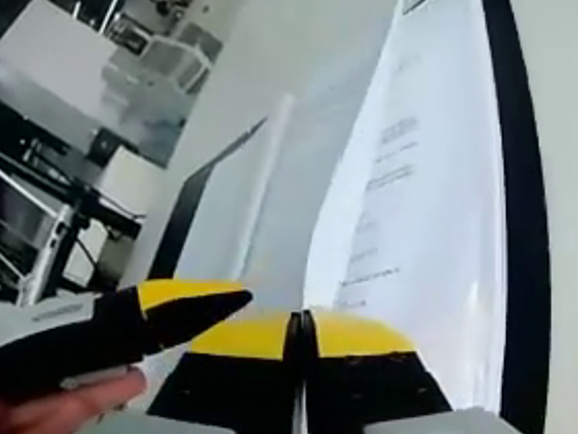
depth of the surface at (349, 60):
0.318 metres
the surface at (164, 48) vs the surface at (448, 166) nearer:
The surface at (448, 166)
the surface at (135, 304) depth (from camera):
0.182 metres
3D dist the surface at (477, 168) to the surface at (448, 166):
0.017 metres
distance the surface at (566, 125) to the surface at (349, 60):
0.209 metres
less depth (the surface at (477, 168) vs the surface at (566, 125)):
The surface at (566, 125)
